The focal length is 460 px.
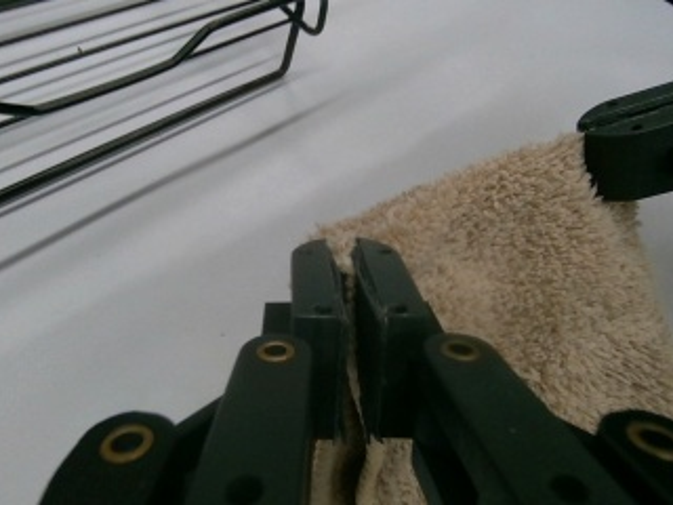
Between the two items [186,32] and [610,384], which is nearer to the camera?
[610,384]

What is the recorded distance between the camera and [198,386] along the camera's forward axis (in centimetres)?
14.3

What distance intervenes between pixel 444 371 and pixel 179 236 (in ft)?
0.426

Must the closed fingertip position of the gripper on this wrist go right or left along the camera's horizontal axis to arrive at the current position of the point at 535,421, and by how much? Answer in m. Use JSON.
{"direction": "right", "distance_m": 0.024}

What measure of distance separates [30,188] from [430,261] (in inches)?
5.84

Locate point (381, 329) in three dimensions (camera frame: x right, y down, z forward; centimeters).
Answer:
(0.7, 1.3, 7.7)

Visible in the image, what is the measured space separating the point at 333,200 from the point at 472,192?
0.085 metres

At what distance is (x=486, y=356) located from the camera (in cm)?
6.8

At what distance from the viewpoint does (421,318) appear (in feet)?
0.250

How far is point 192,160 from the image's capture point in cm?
18.8

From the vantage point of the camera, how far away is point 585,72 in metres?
0.303

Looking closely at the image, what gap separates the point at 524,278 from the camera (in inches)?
4.66

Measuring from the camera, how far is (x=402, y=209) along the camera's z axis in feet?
0.379

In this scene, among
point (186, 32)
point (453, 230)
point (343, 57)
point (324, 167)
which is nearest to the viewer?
point (453, 230)

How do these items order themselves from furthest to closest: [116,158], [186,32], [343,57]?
[343,57] > [186,32] > [116,158]

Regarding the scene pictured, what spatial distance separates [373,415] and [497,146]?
0.643 ft

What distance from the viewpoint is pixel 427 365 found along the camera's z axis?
6.7 cm

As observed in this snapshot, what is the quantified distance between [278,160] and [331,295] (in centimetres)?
13.0

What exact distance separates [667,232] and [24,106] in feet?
0.998

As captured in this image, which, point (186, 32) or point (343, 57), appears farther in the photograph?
point (343, 57)

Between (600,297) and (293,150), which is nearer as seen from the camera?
(600,297)

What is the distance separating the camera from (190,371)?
14.4 centimetres

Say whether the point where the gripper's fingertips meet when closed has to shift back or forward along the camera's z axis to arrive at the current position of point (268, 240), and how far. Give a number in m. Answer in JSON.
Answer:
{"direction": "forward", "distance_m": 0.064}

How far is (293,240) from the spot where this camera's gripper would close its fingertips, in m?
0.070

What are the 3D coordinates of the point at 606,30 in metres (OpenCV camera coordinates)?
(0.190, -0.157, 0.340)

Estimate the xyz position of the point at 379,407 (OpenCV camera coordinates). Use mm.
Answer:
(7, 27, 80)

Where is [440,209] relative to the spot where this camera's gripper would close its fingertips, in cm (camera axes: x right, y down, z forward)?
(2.6, -1.8, 0.2)
